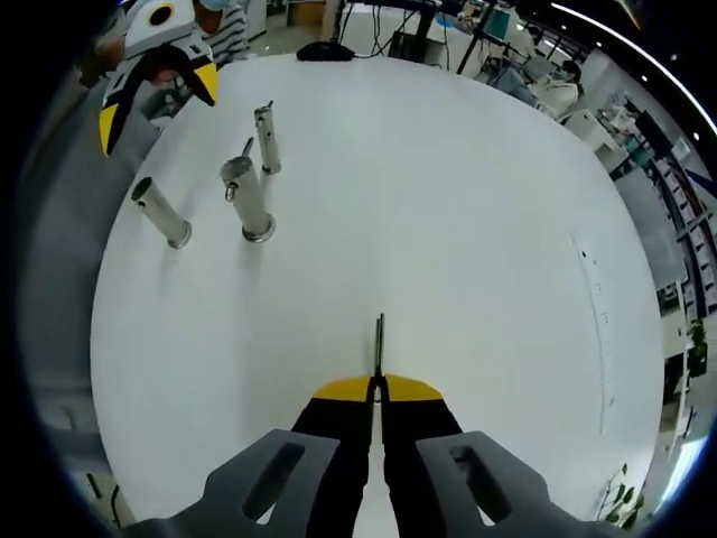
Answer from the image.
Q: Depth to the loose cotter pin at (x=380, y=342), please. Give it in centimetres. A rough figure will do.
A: 15 centimeters
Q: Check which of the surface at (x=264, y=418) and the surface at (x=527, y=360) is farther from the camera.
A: the surface at (x=527, y=360)
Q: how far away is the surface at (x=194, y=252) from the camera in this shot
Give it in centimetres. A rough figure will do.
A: 15 centimeters
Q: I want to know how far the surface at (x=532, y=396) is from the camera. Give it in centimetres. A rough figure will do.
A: 15 centimeters
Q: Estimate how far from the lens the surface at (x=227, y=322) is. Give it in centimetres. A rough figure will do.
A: 14 centimeters
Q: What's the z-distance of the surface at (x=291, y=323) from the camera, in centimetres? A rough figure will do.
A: 15 centimeters
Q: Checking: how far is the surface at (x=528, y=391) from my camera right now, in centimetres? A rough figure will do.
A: 15 centimeters
